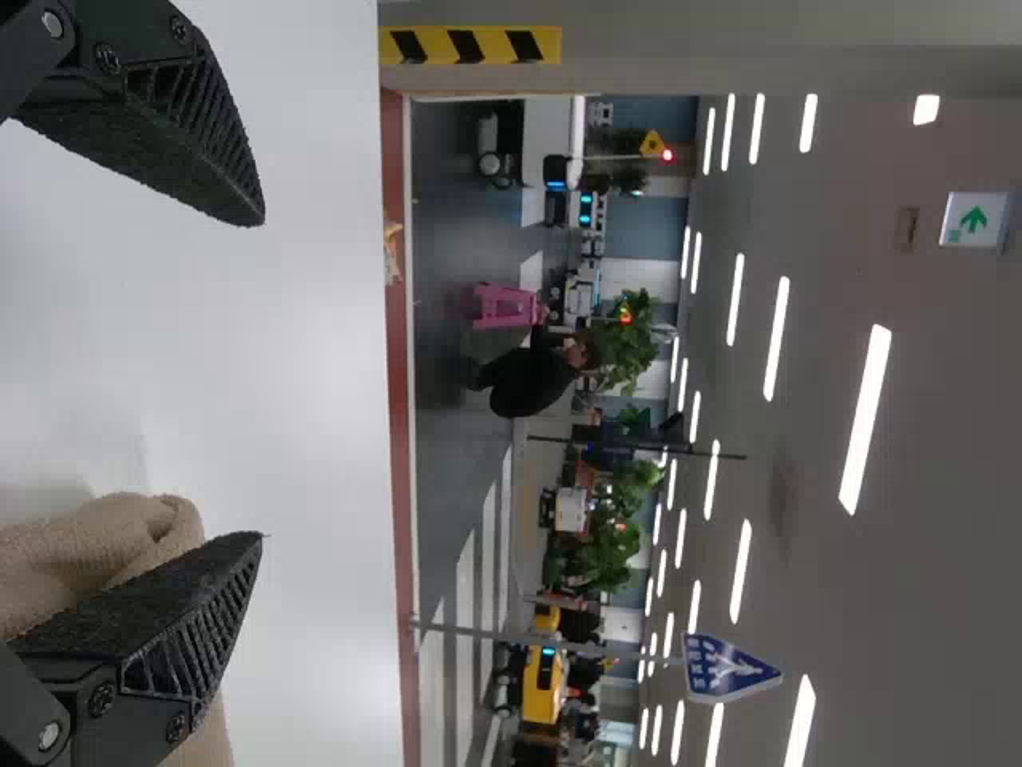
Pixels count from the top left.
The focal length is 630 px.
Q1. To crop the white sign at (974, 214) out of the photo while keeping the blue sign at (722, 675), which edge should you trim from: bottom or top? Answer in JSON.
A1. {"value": "top"}

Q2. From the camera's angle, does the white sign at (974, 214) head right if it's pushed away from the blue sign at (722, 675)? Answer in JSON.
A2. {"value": "yes"}

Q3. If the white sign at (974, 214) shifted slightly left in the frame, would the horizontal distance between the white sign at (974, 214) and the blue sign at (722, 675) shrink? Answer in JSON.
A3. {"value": "yes"}

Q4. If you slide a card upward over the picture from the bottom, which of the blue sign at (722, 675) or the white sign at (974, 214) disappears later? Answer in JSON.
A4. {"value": "the white sign"}

